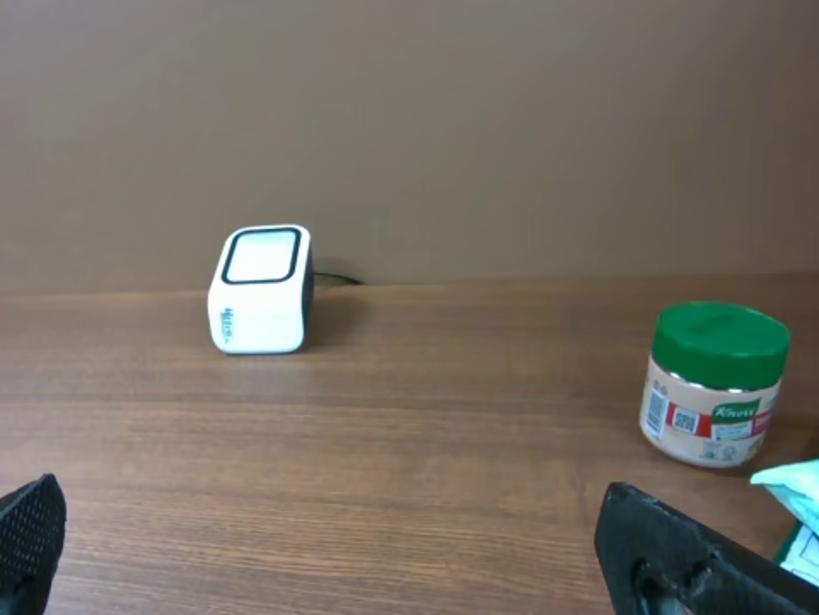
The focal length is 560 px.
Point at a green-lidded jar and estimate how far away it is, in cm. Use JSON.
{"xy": [720, 344], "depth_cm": 30.7}
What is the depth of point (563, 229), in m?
0.58
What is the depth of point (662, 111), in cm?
51.5
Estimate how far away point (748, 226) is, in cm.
54.7
